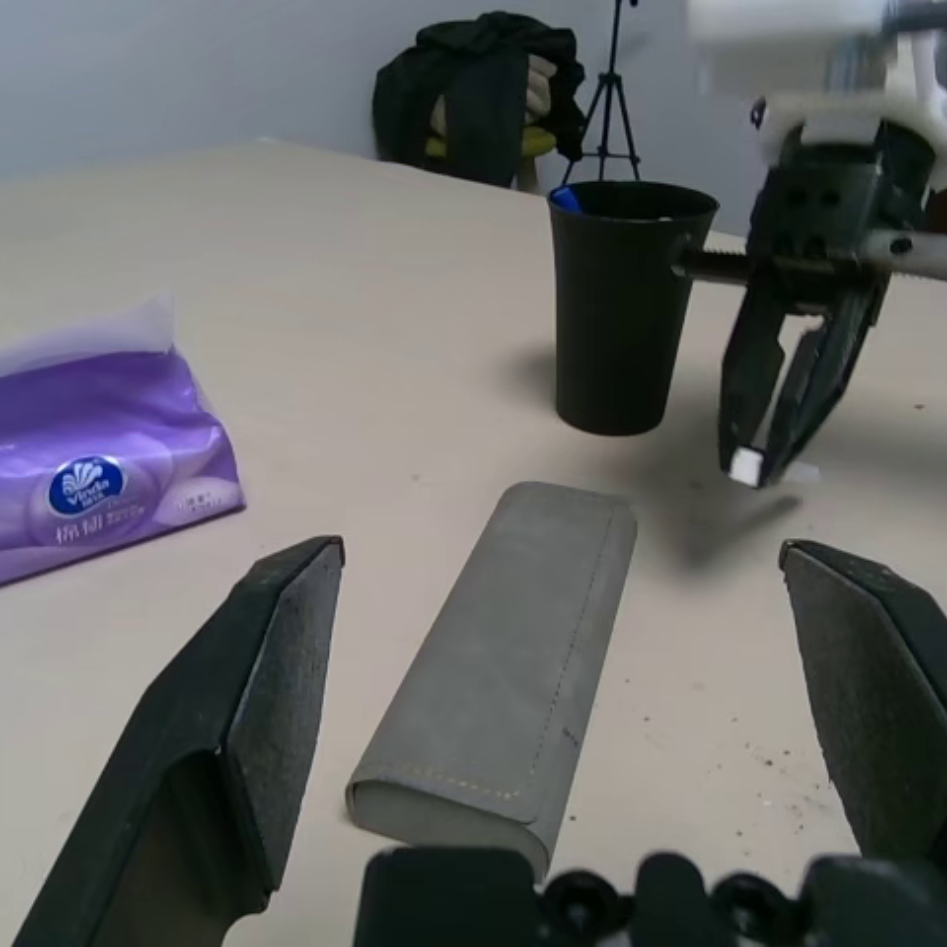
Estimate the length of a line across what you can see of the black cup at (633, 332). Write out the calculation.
Real size ≈ 13.1 cm
Edges: (633, 182), (633, 433)
Size in the image = 433 − 182 = 251 px
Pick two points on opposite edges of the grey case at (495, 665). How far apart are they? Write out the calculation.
Real size ≈ 5.6 cm
Edges: (423, 645), (595, 694)
Size in the image = √((595 − 423)² + (694 − 645)²) = 179 px
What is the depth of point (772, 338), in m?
0.295
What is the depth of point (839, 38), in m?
0.223
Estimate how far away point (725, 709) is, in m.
0.256
